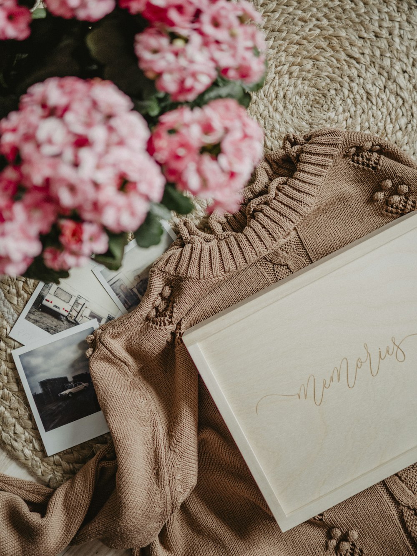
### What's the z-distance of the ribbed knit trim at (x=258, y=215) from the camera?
46.1 cm

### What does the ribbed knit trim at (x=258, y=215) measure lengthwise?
20.1 cm

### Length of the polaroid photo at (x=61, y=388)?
11.5 cm

